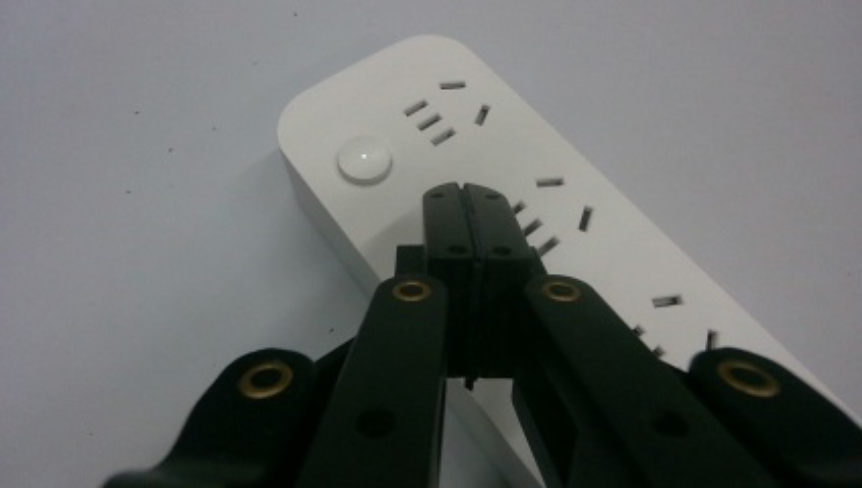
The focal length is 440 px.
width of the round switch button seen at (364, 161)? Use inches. 0.6 inches
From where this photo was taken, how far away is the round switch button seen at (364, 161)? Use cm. 11.9 centimeters
